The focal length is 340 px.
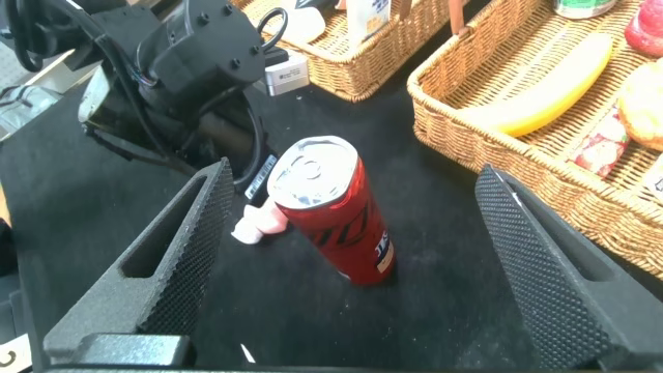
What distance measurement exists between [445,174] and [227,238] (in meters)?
0.245

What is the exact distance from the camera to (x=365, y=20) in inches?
14.06

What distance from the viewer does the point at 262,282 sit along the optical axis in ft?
1.100

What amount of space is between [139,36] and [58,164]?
0.486 metres

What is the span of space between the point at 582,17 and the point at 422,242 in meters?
0.326

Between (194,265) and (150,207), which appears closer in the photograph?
(194,265)

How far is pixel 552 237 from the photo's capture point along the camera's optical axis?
85 mm

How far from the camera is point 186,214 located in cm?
10.1

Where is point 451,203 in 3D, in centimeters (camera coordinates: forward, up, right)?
(32.0, -1.3, 11.6)

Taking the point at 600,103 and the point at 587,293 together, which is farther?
the point at 600,103

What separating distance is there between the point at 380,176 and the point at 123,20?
0.255m

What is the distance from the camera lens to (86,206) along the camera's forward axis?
481 mm

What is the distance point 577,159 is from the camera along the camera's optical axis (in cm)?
28.0

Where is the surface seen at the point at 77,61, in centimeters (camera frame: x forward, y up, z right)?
(21.5, 8.2, -16.2)

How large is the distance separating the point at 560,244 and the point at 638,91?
0.915 feet

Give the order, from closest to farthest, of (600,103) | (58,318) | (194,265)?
1. (194,265)
2. (600,103)
3. (58,318)

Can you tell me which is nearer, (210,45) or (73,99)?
(210,45)

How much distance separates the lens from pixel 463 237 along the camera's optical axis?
0.980ft

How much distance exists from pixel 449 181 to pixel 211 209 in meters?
0.275

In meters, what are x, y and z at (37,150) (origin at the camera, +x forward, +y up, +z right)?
(0.607, 0.071, -0.531)

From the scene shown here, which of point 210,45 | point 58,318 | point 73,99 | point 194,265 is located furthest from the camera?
point 73,99

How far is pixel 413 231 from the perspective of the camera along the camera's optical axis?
31.6 centimetres

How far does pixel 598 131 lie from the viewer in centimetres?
28.4
